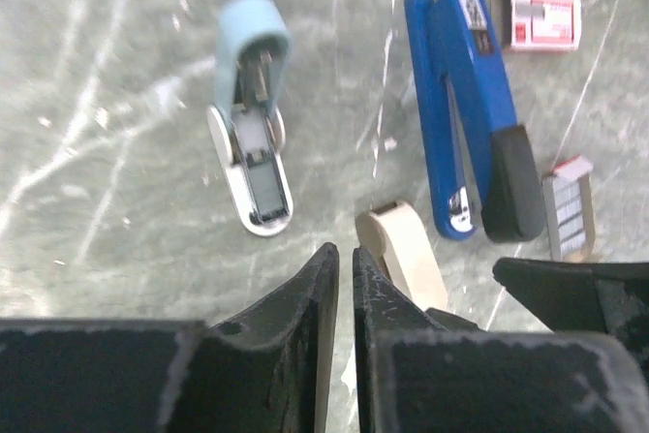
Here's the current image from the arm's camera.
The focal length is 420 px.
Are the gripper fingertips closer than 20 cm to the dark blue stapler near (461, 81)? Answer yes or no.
yes
